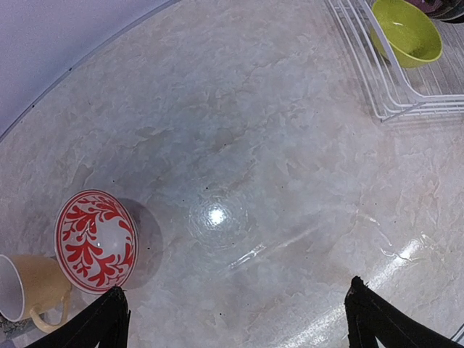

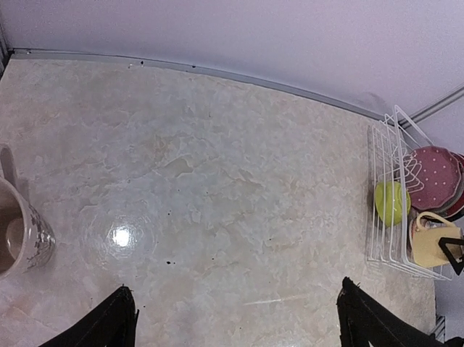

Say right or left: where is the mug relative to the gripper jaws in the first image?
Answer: left
